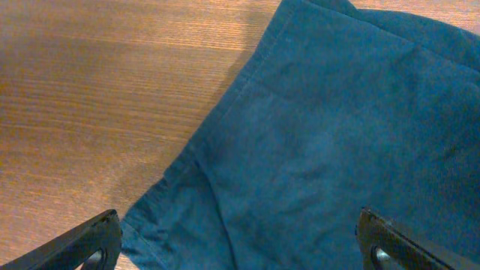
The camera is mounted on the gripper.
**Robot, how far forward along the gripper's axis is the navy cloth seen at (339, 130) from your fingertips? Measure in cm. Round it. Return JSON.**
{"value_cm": 12}

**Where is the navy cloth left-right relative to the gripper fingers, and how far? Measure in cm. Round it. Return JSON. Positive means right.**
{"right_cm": 9}

